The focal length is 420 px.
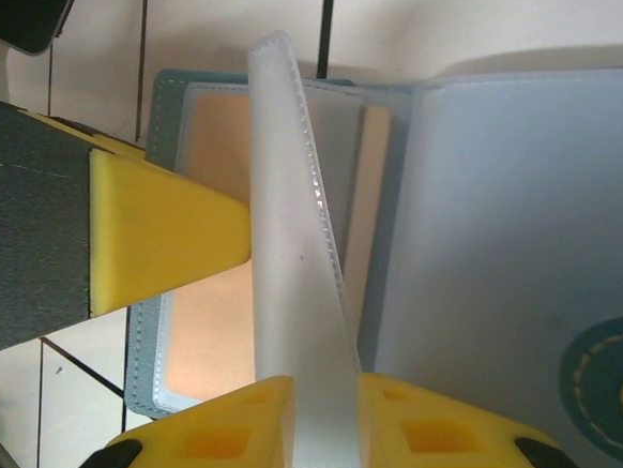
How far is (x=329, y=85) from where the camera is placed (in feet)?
0.36

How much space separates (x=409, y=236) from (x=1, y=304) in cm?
8.2

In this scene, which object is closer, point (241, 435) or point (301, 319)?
point (241, 435)

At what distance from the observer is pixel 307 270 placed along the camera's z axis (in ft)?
0.35

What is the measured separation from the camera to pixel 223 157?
4.73 inches

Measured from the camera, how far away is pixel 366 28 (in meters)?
0.11

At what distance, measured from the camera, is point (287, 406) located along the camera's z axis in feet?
0.26

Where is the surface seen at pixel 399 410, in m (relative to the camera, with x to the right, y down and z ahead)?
(0.015, 0.030, 0.071)

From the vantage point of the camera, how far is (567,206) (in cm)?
7.6

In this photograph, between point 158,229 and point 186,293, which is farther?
point 186,293

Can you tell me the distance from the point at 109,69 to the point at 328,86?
5.48 inches

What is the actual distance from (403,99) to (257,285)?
6.0 cm

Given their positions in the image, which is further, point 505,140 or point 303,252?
point 303,252

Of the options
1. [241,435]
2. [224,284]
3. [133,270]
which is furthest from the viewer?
[224,284]

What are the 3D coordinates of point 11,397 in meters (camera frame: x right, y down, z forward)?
(-0.210, 0.115, 0.294)

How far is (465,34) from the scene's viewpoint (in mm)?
96

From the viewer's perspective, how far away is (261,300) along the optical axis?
0.11m

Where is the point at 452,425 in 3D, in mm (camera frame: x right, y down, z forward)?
(23, 32, 69)

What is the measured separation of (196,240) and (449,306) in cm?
5.9

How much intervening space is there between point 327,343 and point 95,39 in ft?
0.64

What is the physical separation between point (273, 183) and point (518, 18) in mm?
66

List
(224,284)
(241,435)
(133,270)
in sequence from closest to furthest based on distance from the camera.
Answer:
(241,435) → (133,270) → (224,284)

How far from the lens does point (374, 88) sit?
109 millimetres
